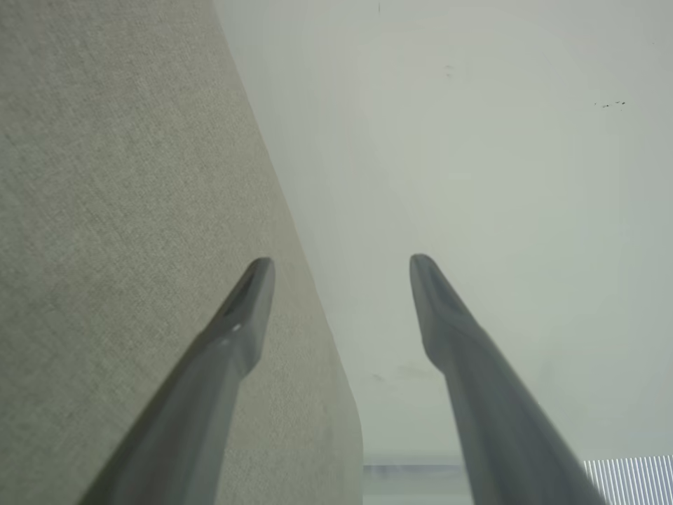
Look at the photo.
Query: Range to point <530, 340>?
Result: From where the picture was taken, point <530, 340> is about 0.85 metres away.
Query: Estimate depth: point <587, 232>.
Result: Point <587, 232> sits 0.66 metres from the camera.
Query: From this vantage point, how far off is point <15, 386>?
Result: In camera coordinates, point <15, 386> has a depth of 0.13 metres.
